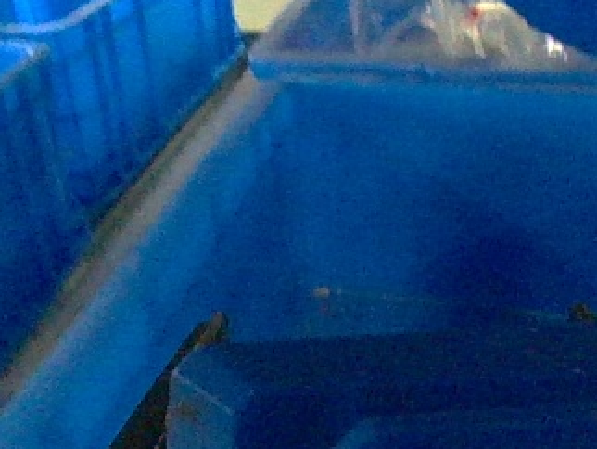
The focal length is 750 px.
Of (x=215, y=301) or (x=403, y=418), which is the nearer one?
(x=403, y=418)

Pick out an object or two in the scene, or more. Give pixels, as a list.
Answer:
- clear plastic bag (432, 15)

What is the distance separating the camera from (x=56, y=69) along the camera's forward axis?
1.817ft

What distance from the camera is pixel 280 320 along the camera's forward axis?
47.0 cm

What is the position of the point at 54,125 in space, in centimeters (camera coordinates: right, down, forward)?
(-17.3, -7.1, 53.8)

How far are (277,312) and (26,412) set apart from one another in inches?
9.37

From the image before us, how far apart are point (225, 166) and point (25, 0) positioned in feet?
2.424

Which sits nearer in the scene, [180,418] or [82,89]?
[180,418]

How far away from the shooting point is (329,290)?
0.515 meters

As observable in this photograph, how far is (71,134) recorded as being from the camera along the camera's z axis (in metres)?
0.580

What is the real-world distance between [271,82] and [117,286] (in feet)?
0.650

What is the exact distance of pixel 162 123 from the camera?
0.744m

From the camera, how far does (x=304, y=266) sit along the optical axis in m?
0.505

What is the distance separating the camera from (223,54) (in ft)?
2.903

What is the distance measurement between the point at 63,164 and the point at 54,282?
91 millimetres

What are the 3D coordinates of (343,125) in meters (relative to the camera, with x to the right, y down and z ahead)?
(0.028, -0.060, 0.452)

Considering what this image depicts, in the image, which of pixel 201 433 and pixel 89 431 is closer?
pixel 201 433

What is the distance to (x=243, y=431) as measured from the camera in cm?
6.3
